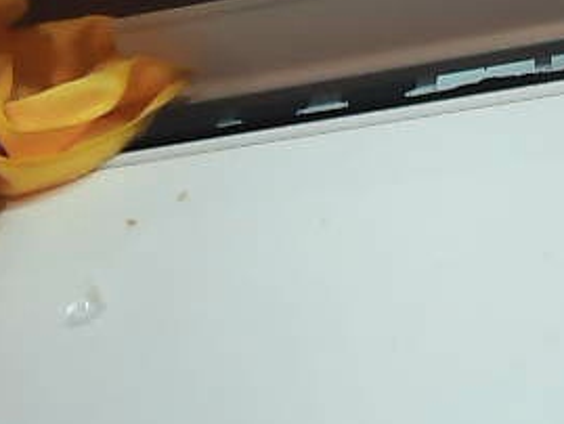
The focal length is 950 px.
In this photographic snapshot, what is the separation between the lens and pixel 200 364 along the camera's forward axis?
16.74 inches

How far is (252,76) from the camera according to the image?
682 millimetres

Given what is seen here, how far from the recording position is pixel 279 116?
0.615 meters

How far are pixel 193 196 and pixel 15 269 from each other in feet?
0.327

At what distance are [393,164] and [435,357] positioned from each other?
16.3cm

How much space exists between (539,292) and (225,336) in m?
0.141

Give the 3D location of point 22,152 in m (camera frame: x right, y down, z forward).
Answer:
(-0.158, -0.038, 0.624)

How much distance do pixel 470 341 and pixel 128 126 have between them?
0.333 metres

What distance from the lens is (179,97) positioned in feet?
2.248

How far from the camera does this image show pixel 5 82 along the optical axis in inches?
25.81

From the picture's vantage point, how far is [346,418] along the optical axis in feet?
1.202

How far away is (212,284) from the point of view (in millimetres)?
474

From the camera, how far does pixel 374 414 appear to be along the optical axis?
36.4 cm

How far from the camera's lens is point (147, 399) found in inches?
16.37

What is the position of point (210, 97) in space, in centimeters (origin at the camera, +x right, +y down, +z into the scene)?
(-4.9, -7.9, 67.3)

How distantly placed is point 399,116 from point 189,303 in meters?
0.179

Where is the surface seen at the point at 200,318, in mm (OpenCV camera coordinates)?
(-37, 48, 453)

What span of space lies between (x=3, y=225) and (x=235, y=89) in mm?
176
